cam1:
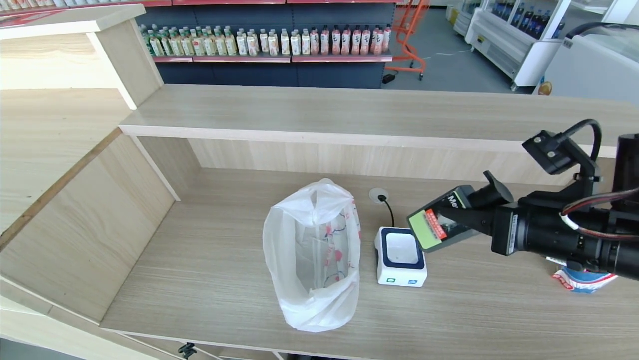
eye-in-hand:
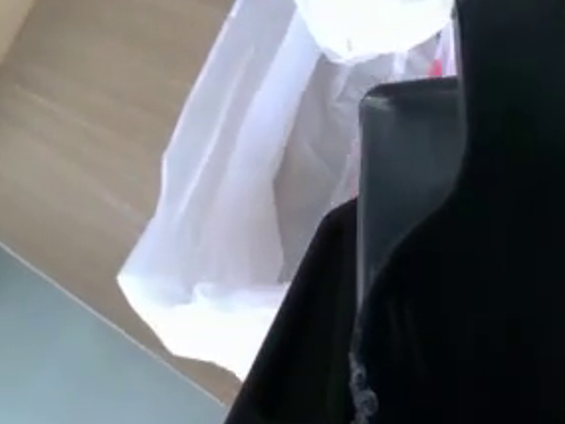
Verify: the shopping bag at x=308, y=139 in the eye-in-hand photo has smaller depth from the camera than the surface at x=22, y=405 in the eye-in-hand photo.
yes
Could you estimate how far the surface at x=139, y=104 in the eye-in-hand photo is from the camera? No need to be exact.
59cm
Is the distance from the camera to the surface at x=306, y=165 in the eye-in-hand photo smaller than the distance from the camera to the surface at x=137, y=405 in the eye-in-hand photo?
yes
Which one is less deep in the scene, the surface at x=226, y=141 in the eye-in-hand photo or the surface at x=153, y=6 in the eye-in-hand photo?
the surface at x=226, y=141 in the eye-in-hand photo
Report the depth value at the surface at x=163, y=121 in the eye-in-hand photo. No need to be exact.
57cm
